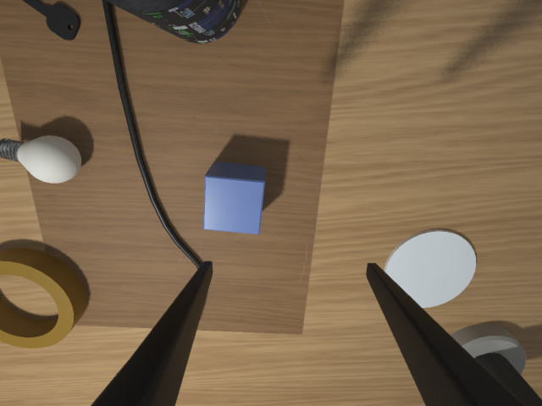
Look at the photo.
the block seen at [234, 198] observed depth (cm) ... 24.0
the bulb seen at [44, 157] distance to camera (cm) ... 23.6
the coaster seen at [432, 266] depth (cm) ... 31.4
